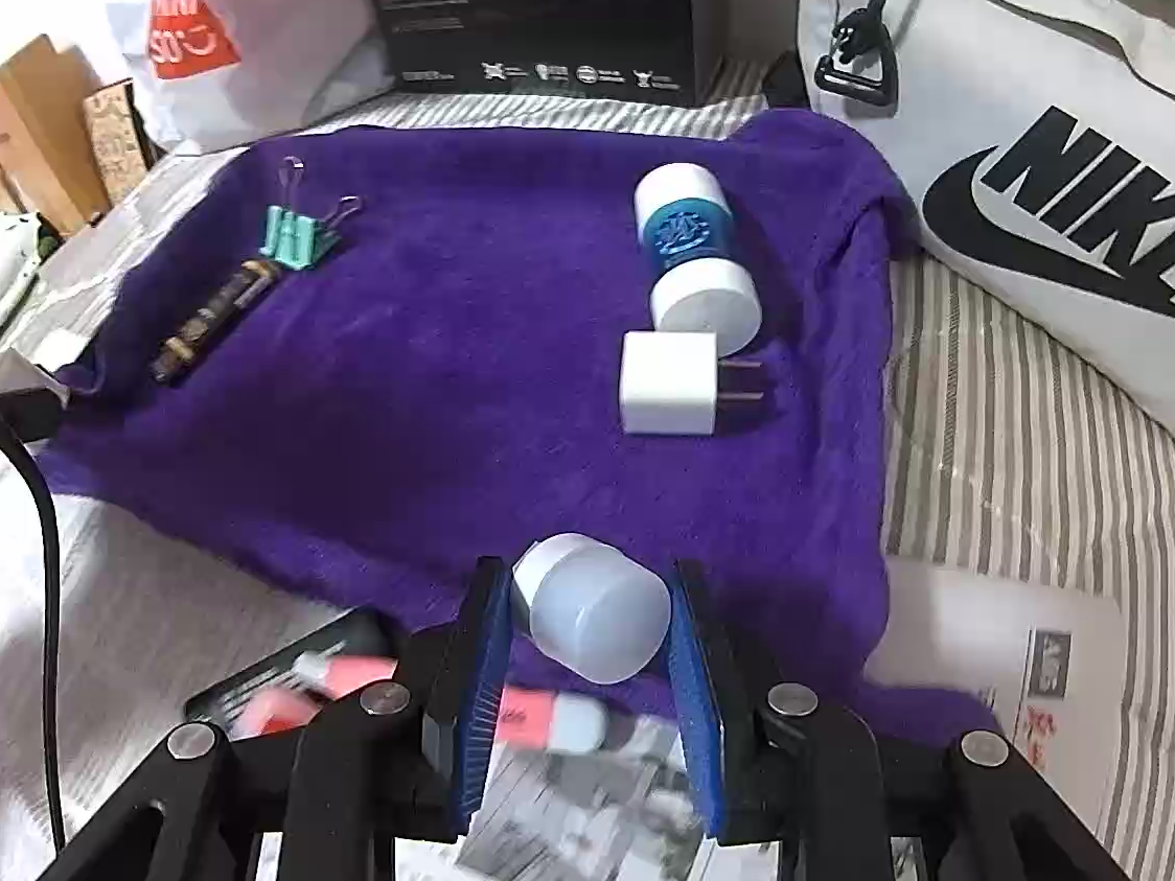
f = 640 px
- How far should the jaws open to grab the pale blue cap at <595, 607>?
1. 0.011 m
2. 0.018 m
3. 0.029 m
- 3
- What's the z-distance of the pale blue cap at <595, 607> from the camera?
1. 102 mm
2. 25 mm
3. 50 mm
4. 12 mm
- 1
